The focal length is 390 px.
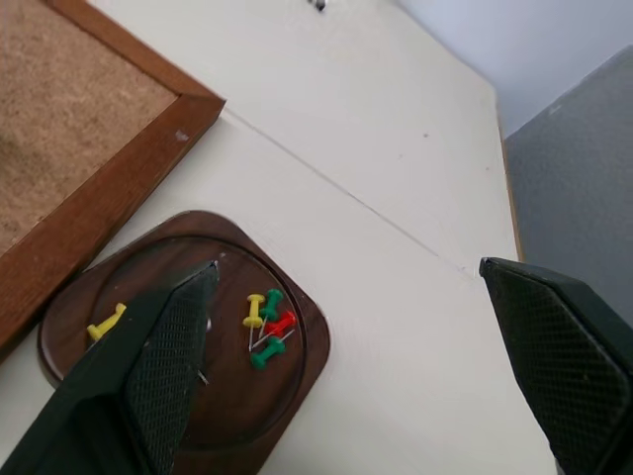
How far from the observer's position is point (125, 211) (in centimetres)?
15.0

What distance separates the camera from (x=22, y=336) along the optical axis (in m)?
0.120

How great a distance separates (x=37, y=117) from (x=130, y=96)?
42 mm

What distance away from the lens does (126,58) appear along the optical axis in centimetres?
19.0

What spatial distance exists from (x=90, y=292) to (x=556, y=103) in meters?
0.616

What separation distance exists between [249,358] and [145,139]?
0.106 metres

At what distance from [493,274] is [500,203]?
1.000 ft

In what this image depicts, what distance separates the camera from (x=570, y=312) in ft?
0.222

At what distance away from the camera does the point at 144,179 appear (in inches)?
6.35

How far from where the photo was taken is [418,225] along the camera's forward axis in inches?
10.79

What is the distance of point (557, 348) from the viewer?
70 millimetres

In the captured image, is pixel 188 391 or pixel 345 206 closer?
pixel 188 391

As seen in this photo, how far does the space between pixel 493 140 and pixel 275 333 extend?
0.379 metres

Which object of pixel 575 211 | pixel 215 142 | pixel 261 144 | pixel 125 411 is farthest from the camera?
pixel 575 211

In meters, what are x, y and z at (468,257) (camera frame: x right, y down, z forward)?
(0.117, 0.014, 0.288)

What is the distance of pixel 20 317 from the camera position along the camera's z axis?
4.53 inches

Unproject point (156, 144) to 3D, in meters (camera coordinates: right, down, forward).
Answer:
(-0.069, -0.042, 0.173)

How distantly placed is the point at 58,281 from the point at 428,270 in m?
0.205

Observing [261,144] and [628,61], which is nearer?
[261,144]

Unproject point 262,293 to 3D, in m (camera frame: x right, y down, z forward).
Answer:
(-0.022, 0.024, 0.172)

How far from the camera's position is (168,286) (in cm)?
7.7

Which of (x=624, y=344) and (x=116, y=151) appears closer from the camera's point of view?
(x=624, y=344)

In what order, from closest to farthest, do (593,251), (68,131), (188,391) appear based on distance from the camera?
(188,391) → (68,131) → (593,251)
